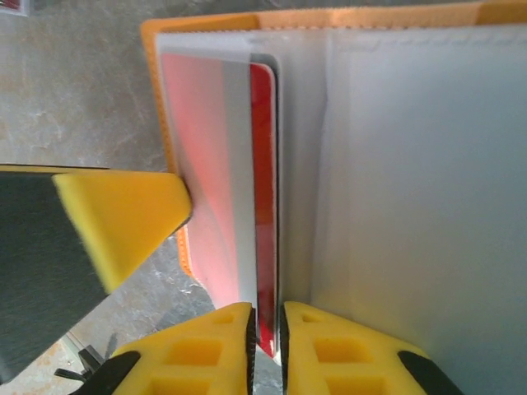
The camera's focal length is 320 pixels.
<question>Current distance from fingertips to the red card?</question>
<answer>My estimate: 1.4 in.</answer>
